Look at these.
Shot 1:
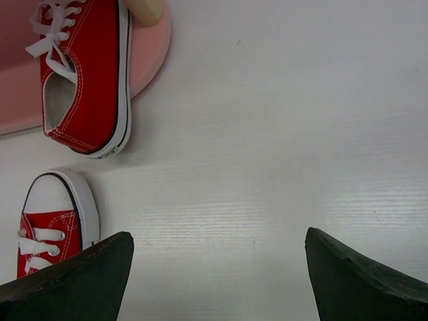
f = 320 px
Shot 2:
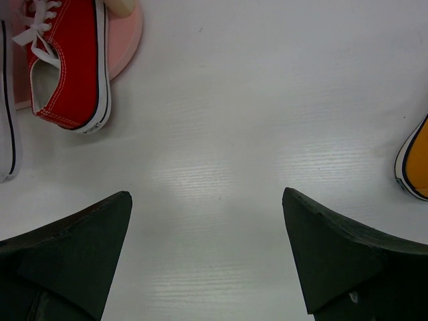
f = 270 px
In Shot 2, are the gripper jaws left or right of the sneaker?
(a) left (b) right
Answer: a
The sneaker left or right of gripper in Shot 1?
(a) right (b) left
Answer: b
